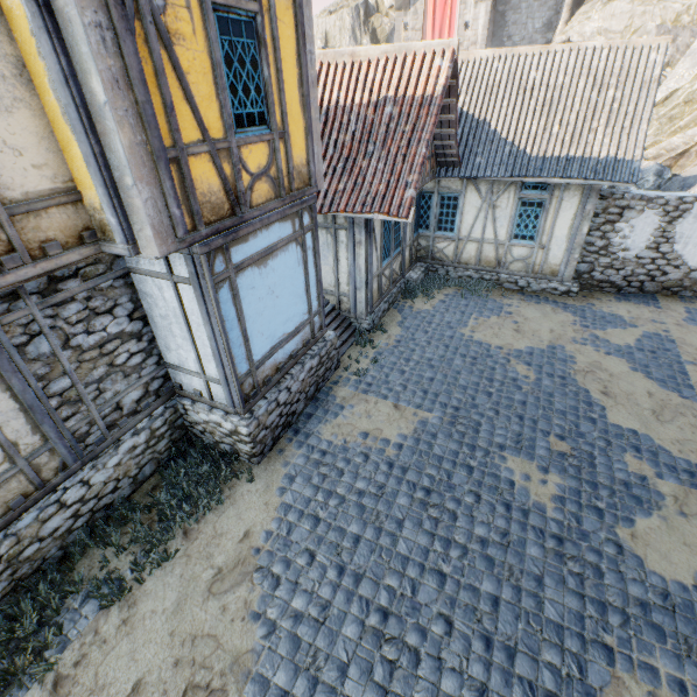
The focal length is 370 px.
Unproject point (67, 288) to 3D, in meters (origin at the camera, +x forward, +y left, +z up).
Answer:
(4.99, 3.73, 0.79)

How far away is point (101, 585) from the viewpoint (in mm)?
5153

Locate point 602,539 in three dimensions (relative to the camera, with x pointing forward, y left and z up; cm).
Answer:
(547, -377, -283)

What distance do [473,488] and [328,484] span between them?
2.47 meters

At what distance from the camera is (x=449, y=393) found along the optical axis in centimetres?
826

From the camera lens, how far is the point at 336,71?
9096 millimetres

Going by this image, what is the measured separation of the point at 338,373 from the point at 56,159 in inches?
248

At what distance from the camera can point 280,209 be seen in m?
6.18

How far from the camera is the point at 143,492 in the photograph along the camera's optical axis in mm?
6421

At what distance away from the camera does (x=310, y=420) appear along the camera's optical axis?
304 inches

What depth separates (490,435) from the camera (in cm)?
721

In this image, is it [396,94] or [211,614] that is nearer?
[211,614]

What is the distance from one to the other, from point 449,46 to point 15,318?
9.33m

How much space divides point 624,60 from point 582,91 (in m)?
1.22

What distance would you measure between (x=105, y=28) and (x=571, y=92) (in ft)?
38.3

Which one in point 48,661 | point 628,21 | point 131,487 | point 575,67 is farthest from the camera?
point 628,21

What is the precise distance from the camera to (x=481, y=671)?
425 centimetres

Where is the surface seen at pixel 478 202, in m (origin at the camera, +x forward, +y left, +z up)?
(11.77, -4.09, 4.59)

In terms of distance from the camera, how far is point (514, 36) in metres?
36.3

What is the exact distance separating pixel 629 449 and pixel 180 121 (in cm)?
876

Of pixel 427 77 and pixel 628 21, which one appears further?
pixel 628 21

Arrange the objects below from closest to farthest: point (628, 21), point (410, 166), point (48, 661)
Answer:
point (48, 661) < point (410, 166) < point (628, 21)

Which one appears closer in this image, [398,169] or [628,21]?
[398,169]
